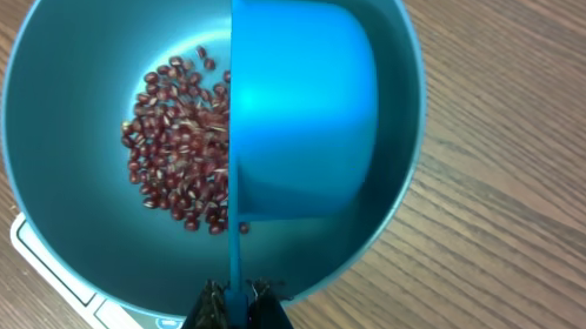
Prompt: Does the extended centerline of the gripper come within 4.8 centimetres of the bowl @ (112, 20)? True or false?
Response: false

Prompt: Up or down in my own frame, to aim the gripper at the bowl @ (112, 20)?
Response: up

